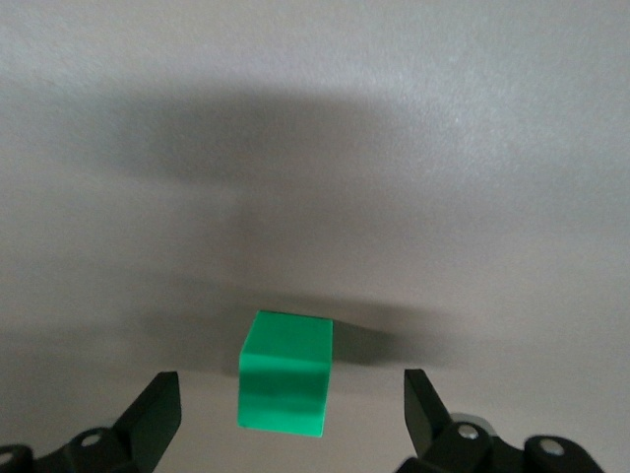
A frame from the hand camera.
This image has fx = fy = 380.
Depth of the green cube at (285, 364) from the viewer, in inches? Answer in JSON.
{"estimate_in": 5.8}
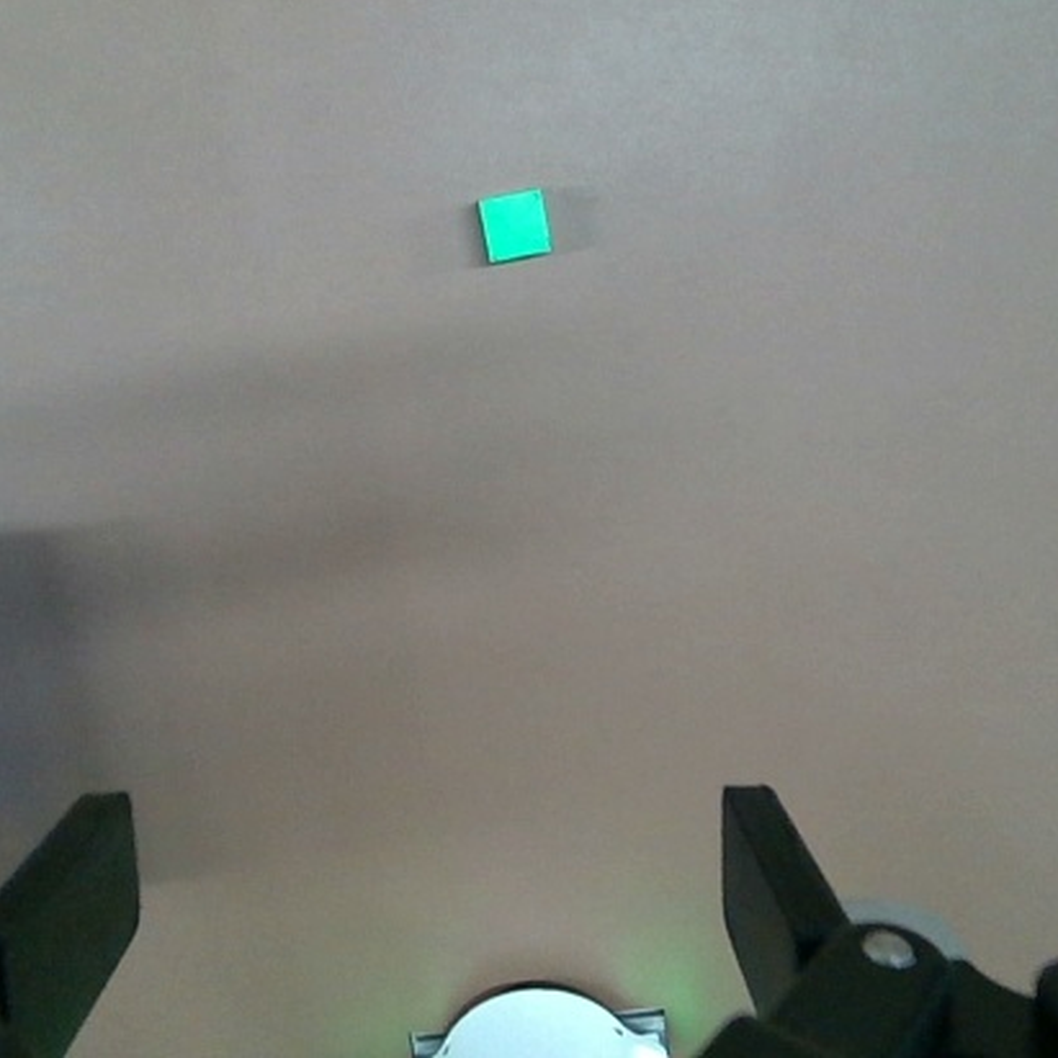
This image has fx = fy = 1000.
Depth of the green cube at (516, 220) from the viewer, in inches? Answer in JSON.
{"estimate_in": 22.0}
